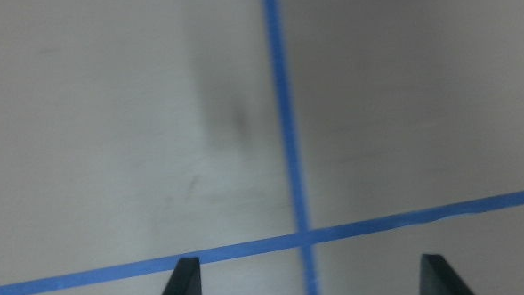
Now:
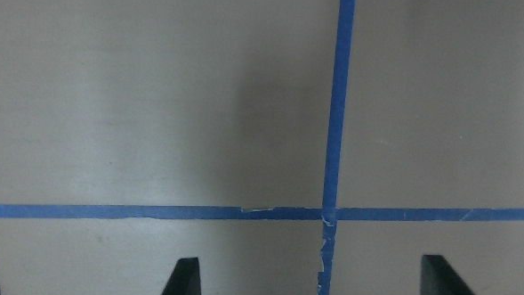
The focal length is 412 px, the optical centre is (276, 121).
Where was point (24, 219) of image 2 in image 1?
[344, 240]
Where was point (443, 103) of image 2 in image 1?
out of view
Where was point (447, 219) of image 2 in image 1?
out of view
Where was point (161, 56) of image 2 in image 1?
[453, 57]
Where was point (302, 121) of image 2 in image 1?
out of view
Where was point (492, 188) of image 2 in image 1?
out of view
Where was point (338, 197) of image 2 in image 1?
out of view
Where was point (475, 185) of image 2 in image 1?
out of view
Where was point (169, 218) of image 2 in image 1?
[478, 213]
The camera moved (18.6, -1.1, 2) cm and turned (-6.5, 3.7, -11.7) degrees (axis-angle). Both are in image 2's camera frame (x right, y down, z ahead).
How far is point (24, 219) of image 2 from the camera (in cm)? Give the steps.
Match in image 1: (344, 240)
Lens distortion: small
Corrected for the turn = (344, 240) rotated by (6.5, -3.7, 11.7) degrees = (296, 199)
Disparity in x = 296 − 24 = 272 px
Pixels from centre = 296 − 276 = 20 px
Depth = (focal length × move right − pixels from centre × move ahead) ÷ disparity = (412 × 18.6 − 20 × 2) ÷ 272 = (7663.2 − 40) ÷ 272 = 7623.2 ÷ 272 = 28.0 cm
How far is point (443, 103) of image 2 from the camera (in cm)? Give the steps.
Match in image 1: out of view, so can't triangulate
Estimated depth ≈ 28.7 cm
